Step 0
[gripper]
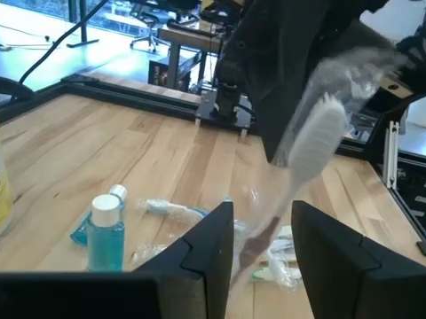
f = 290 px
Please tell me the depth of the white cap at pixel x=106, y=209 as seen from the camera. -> 0.247 m.
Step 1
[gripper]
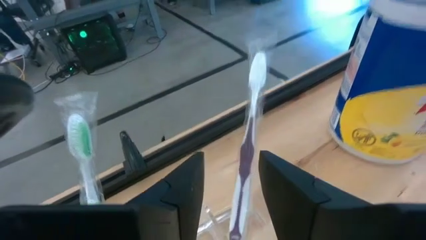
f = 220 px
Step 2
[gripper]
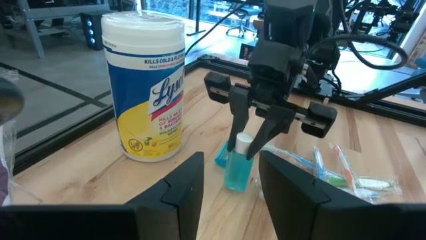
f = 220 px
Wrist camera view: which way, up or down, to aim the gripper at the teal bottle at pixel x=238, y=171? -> Down.
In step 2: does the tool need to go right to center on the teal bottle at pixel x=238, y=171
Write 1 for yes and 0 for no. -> 1
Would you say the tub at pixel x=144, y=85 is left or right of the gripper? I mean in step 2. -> Left.
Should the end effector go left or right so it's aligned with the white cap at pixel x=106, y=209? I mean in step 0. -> Left.
